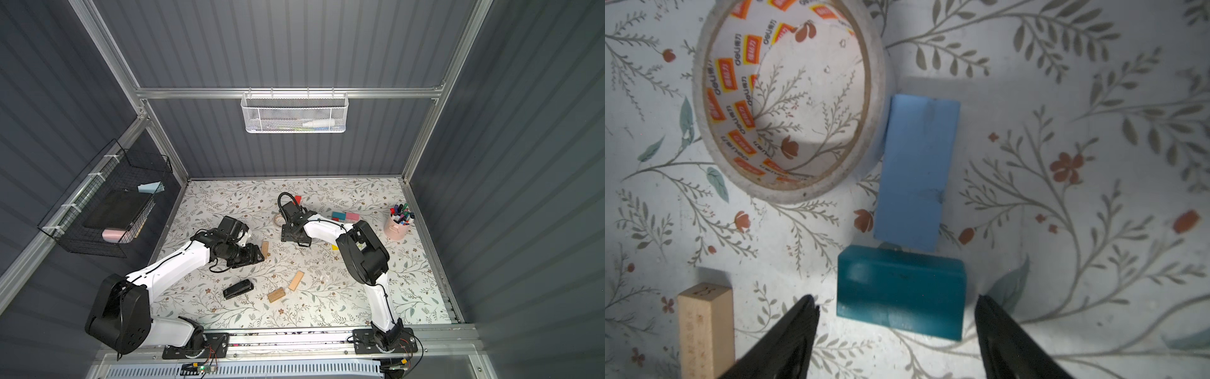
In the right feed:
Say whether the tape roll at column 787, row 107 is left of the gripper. yes
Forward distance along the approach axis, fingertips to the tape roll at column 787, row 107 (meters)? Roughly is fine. approximately 0.06 meters
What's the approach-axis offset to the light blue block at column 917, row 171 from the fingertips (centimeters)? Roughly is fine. approximately 2 centimeters
